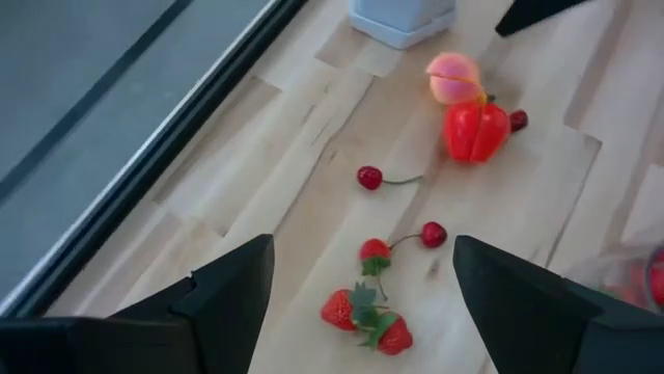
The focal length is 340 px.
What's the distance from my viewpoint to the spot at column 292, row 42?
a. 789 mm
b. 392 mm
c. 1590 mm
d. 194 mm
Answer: b
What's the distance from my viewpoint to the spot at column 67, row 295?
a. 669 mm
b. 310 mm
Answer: b
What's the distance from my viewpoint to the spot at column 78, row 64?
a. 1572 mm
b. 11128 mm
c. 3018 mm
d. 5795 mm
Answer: a
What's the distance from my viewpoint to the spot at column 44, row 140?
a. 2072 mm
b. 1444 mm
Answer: b
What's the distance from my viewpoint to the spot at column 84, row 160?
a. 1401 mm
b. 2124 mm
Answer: a
